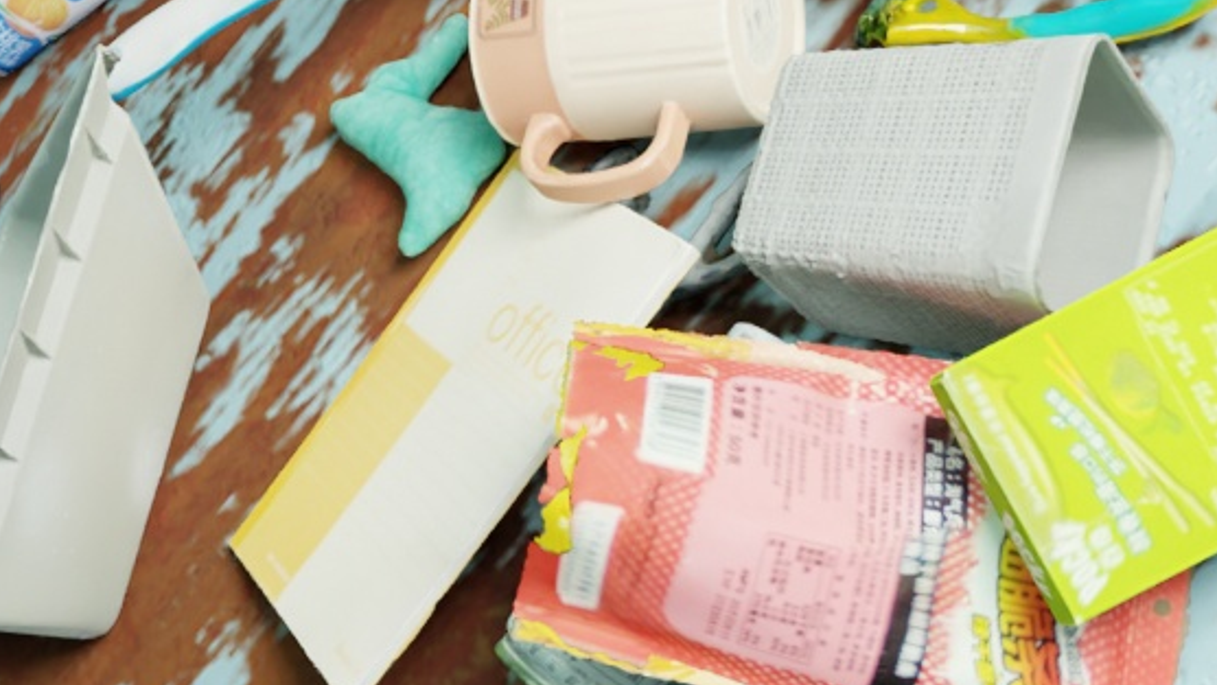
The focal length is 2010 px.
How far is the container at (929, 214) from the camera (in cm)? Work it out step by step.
Endpoints: (744, 191), (1169, 189)
True size ≈ 14.3 cm
Apparent size = sqrt((1169 - 744)^2 + (191 - 189)^2) = 425 px
Distance from the camera = focal length * true size / apparent size = 2010 * 14.3 / 425 = 67.6 cm
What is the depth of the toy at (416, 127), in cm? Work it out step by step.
Endpoints: (378, 67), (461, 219)
True size ≈ 7.3 cm
Apparent size = sqrt((461 - 378)^2 + (219 - 67)^2) = 173 px
Distance from the camera = focal length * true size / apparent size = 2010 * 7.3 / 173 = 84.8 cm
